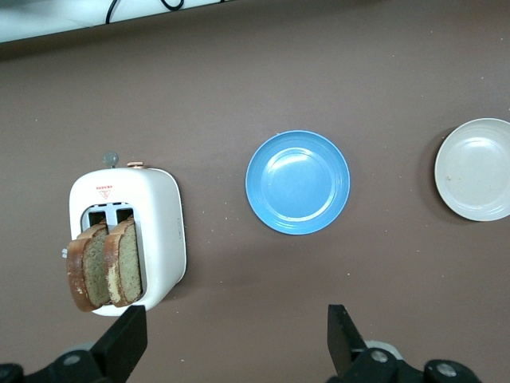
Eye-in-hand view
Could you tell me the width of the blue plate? roughly 19.7 cm
